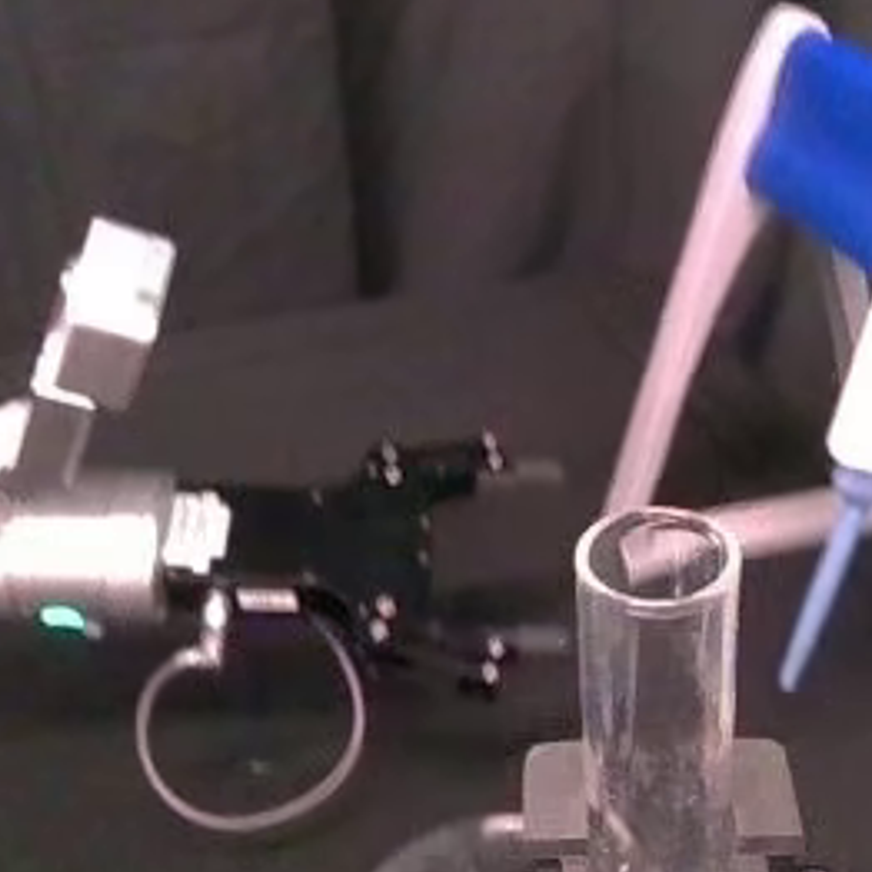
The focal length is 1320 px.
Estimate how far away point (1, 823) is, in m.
0.511
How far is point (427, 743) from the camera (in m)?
0.553
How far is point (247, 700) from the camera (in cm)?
57.0
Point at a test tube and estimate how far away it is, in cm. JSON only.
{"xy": [660, 570], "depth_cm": 13.6}
